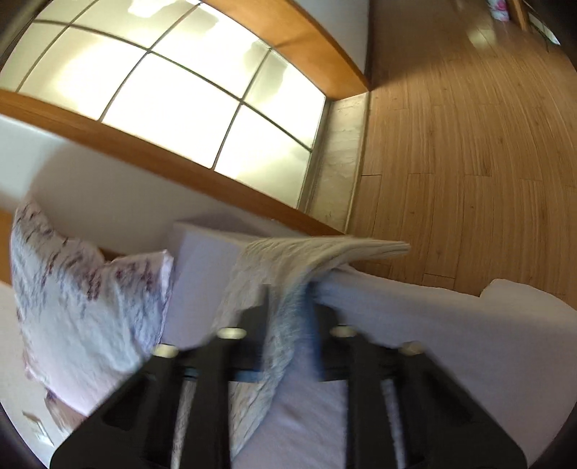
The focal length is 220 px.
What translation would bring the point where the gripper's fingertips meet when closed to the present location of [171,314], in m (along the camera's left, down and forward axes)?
(0.174, 0.079, 0.153)

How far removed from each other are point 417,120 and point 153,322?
4.721 feet

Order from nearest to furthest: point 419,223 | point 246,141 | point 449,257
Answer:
point 449,257 → point 419,223 → point 246,141

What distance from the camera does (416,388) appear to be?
46mm

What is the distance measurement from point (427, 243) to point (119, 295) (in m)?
1.044

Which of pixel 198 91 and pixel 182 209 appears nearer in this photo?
pixel 182 209

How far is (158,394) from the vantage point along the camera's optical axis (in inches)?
1.69

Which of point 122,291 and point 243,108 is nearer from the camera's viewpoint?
point 122,291

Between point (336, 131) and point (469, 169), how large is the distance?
2.902 ft

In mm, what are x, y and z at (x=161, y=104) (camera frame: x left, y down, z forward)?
(524, -546, 687)

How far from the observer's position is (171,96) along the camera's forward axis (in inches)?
27.85

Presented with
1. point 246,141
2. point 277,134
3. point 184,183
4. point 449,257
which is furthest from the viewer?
point 277,134

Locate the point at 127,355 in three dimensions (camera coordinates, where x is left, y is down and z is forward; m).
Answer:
(0.259, 0.193, 0.250)

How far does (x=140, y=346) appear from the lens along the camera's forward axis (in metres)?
0.267

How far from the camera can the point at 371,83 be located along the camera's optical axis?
1313 millimetres

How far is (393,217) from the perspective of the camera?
3.233 ft

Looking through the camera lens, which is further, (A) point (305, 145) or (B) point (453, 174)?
(A) point (305, 145)

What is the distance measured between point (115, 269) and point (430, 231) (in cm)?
106.9

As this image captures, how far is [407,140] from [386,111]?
1.027ft

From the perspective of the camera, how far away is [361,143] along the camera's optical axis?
3.907 feet

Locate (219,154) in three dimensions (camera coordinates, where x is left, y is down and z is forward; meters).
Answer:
(0.305, -0.363, 0.915)

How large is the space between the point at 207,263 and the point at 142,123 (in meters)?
0.799

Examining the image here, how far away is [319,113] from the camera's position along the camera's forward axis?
132.5 cm

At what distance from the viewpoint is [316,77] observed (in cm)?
120.1

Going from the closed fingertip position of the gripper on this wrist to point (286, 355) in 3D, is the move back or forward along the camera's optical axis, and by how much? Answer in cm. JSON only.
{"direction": "back", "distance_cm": 2.3}

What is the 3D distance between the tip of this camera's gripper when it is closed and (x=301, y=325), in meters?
0.023

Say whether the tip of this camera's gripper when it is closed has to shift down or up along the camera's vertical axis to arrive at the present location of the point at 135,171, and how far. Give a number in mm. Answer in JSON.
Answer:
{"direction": "up", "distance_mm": 182}
